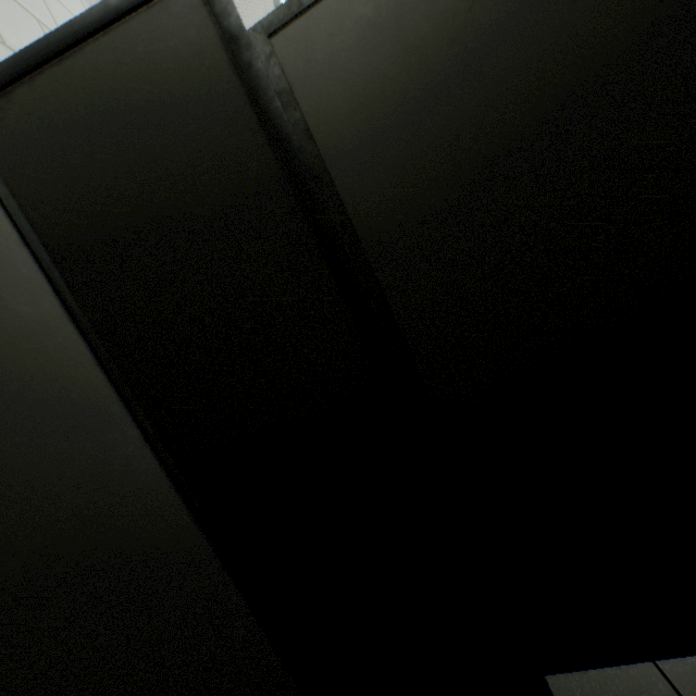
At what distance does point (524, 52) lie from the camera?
0.64 meters

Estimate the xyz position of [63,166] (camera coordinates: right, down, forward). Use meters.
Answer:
(-0.50, -0.32, 0.61)

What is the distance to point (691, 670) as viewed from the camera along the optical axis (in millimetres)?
994

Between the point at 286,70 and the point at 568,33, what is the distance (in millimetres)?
528

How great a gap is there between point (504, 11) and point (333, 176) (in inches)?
16.3

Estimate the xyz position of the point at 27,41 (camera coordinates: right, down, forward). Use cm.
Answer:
(-94, -90, 102)

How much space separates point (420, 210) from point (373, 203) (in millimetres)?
101

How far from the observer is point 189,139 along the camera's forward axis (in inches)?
23.6

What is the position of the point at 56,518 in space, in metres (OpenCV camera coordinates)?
(-0.39, 0.22, 0.46)

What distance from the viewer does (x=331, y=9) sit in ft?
2.21

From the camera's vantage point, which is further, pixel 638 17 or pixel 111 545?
pixel 638 17

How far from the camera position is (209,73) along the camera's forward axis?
1.90ft

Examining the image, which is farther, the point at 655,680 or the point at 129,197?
the point at 655,680

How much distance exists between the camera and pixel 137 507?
0.58 meters

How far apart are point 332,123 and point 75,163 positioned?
481mm

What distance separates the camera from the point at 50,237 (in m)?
0.63

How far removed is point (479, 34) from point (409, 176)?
264mm

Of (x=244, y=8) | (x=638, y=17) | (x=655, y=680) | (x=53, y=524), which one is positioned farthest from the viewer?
(x=244, y=8)

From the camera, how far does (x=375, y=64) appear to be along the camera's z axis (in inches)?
26.9

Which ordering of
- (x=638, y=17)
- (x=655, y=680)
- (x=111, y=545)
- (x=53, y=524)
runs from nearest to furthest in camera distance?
1. (x=53, y=524)
2. (x=111, y=545)
3. (x=638, y=17)
4. (x=655, y=680)

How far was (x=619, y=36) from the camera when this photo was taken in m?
0.61

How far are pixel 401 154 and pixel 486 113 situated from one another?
0.17 m

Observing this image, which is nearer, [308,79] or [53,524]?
[53,524]
